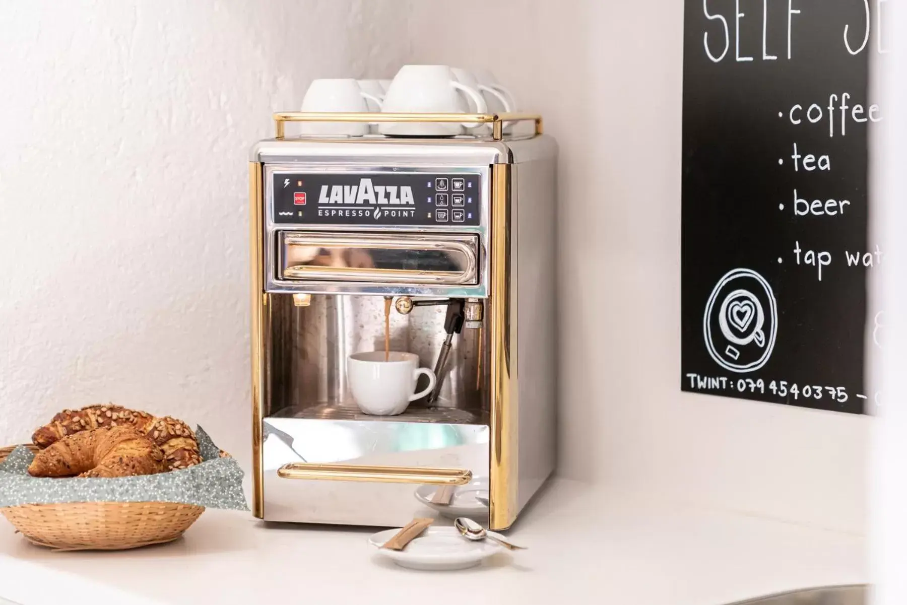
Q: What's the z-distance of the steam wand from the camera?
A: 1.43 metres
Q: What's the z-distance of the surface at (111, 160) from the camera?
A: 1.49 metres
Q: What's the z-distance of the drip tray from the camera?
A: 1.41 metres
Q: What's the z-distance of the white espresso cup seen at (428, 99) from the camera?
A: 1.40 metres
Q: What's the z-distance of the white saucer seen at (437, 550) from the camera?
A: 1.29 metres
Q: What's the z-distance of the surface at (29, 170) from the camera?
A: 1.44 metres
